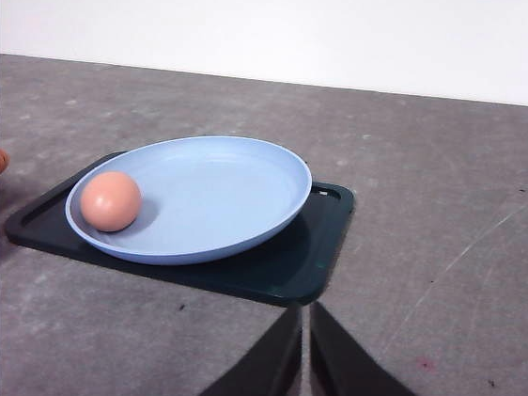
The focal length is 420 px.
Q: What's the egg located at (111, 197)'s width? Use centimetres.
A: ~4.8 centimetres
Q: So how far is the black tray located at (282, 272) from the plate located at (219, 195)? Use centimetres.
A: ~11.8 centimetres
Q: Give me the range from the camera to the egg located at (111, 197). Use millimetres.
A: ~324 millimetres
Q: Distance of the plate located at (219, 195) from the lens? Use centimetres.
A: ~39.3 centimetres
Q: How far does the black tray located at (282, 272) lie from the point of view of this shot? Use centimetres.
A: ~31.3 centimetres
